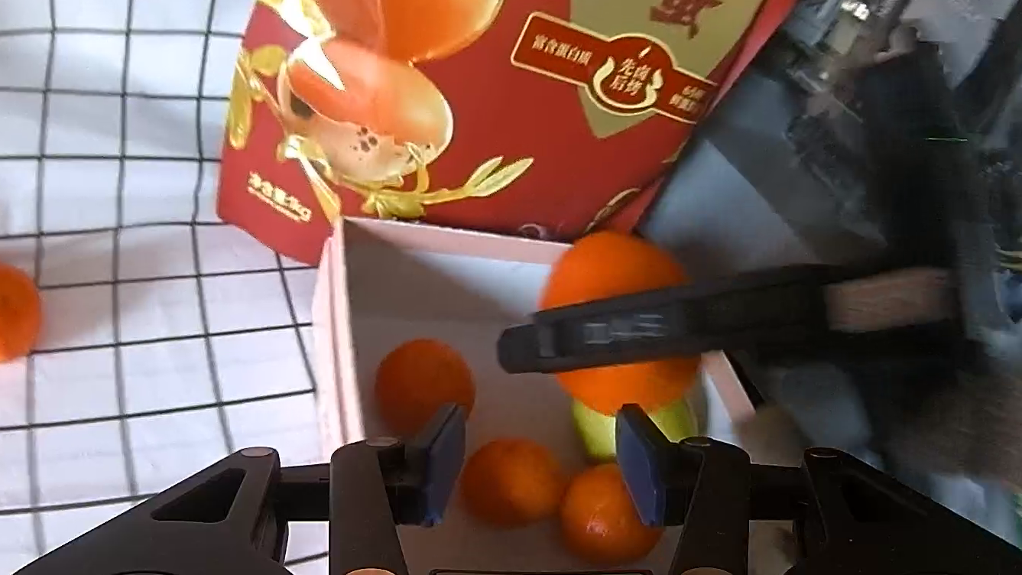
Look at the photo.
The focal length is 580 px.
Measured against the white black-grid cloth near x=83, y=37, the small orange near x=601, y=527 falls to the right in the image.
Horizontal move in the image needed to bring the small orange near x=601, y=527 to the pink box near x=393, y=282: left.
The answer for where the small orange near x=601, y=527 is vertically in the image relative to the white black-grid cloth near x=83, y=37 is down.
